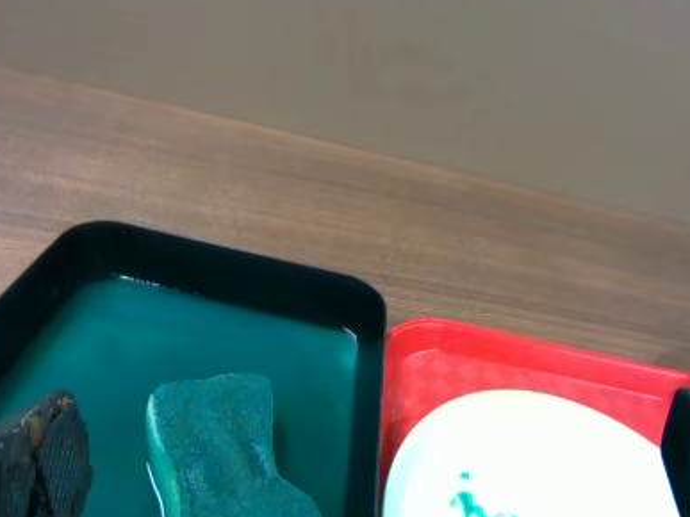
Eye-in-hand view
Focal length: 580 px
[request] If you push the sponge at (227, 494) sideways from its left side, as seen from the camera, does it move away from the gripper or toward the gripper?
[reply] Toward the gripper.
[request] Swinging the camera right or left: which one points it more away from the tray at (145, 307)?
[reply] Right.
